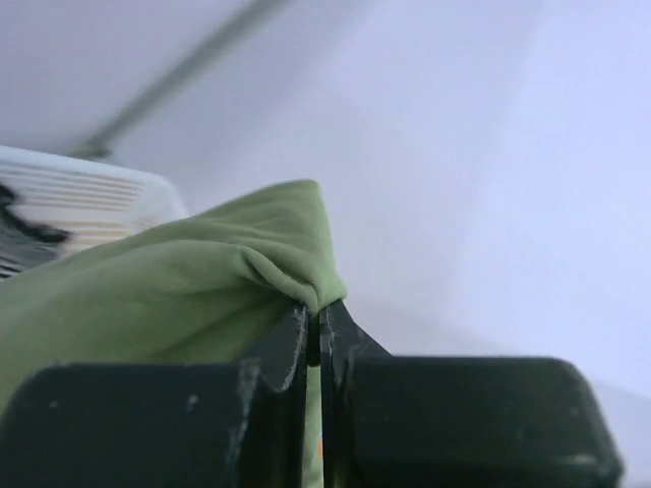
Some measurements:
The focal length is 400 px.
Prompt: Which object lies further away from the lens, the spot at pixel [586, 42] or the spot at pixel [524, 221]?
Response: The spot at pixel [524, 221]

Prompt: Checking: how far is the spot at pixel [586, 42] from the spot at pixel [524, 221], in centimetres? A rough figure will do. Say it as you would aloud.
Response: Twenty-seven centimetres

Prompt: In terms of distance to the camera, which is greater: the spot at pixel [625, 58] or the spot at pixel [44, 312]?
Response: The spot at pixel [625, 58]

